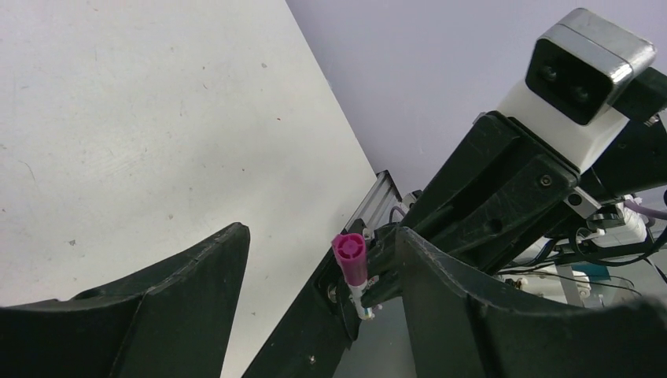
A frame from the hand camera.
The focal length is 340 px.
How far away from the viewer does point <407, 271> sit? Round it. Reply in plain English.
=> From the lens, point <407, 271> is about 5in away.
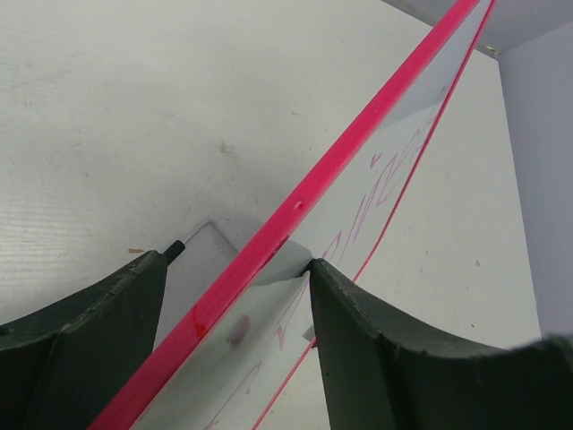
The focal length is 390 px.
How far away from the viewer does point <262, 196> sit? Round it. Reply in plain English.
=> From the lens, point <262, 196> is about 15in away.
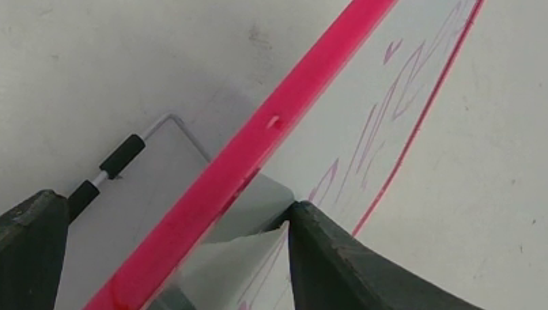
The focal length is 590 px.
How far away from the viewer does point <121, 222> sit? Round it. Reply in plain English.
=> From the lens, point <121, 222> is about 12in away.
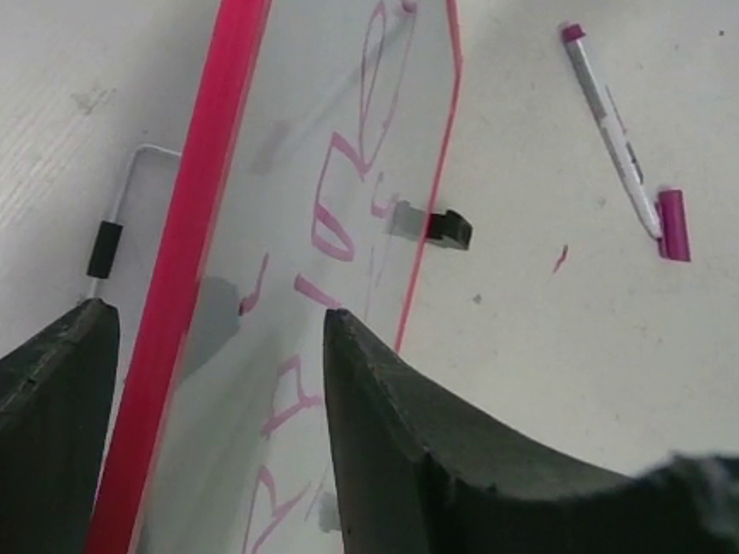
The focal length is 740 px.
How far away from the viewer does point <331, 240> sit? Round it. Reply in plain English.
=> From the lens, point <331, 240> is about 7in away.
